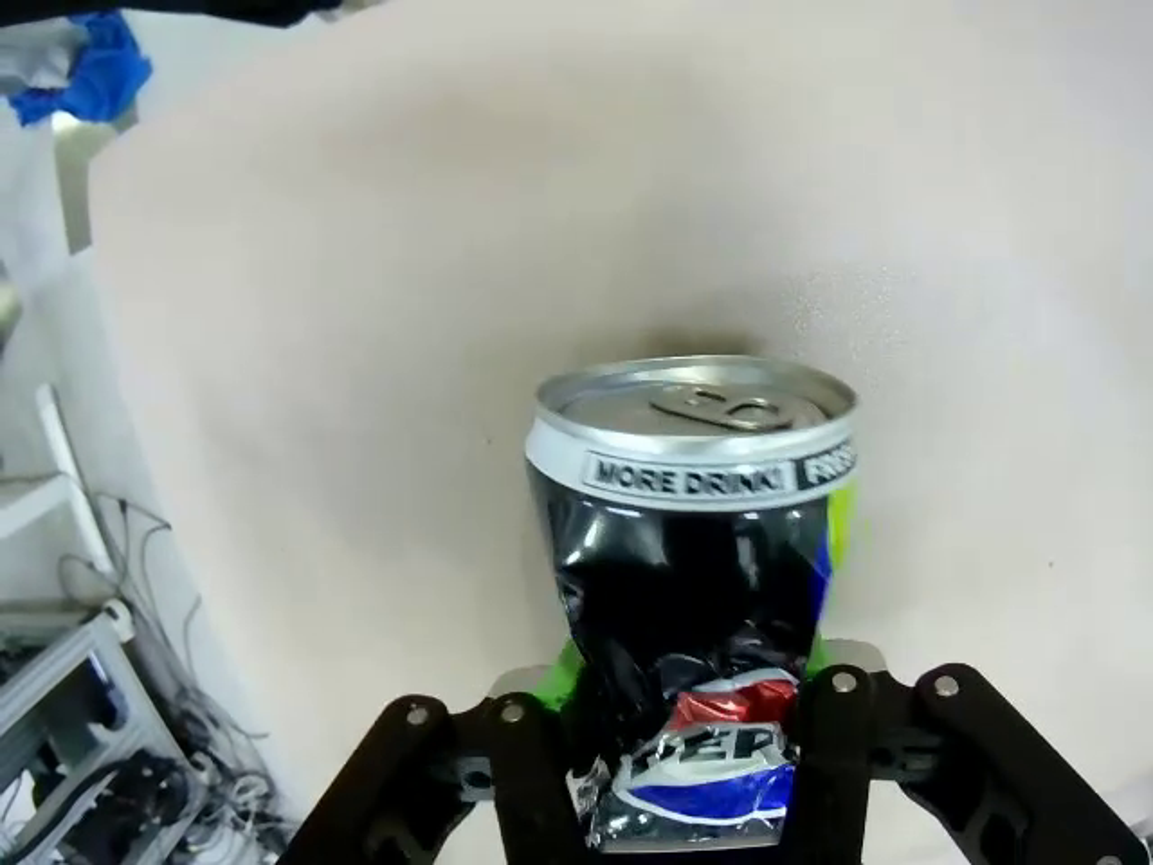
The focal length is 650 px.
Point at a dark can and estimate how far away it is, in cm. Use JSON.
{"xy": [694, 476], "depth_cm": 9.4}
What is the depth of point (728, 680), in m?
0.10
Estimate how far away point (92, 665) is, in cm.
119.1
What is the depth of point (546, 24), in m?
0.12
